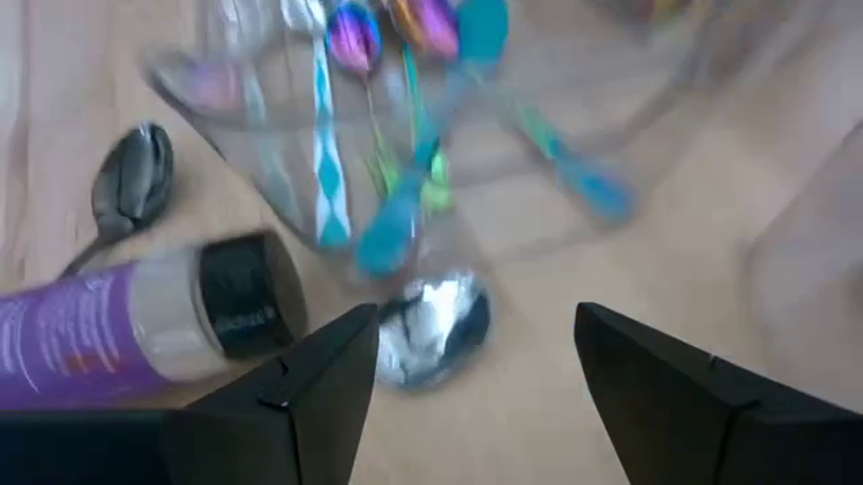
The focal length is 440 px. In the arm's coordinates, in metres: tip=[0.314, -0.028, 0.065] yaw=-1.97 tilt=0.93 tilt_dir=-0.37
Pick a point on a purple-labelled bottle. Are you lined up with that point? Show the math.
Purple-labelled bottle: pixel (128, 324)
Spot straight below the gripper: (468, 386)
Gap right in the picture ≈ -0.107 m
Gap up in the picture ≈ 0.008 m
Picture right, in the arm's axes = (cos(yaw), sin(yaw)) = (cos(-1.97), sin(-1.97)) = (-0.389, -0.921)
Picture up, in the arm's axes = (-sin(yaw), cos(yaw)) = (0.921, -0.389)
Move = gap right × picture right + gap up × picture up = -0.107 × (-0.389, -0.921) + 0.008 × (0.921, -0.389) = (0.049, 0.095) m
Goal = tip + move = (0.314, -0.028) + (0.049, 0.095) = (0.363, 0.067) m
Distance to move = √(0.049² + 0.095²) = 0.107 m
Lined up (within 0.02 m)? 0.107 ≥ 0.02, so no
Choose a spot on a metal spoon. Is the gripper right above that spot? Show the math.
Metal spoon: pixel (432, 328)
Spot straight below the gripper: (468, 386)
Gap right in the picture ≈ -0.013 m
Gap up in the picture ≈ 0.021 m
Picture right, in the arm's axes = (cos(yaw), sin(yaw)) = (cos(-1.97), sin(-1.97)) = (-0.389, -0.921)
Picture up, in the arm's axes = (-sin(yaw), cos(yaw)) = (0.921, -0.389)
Move = gap right × picture right + gap up × picture up = -0.013 × (-0.389, -0.921) + 0.021 × (0.921, -0.389) = (0.024, 0.004) m
Goal = tip + move = (0.314, -0.028) + (0.024, 0.004) = (0.338, -0.024) m
Distance to move = √(0.024² + 0.004²) = 0.024 m
Lined up (within 0.02 m)? 0.024 ≥ 0.02, so no
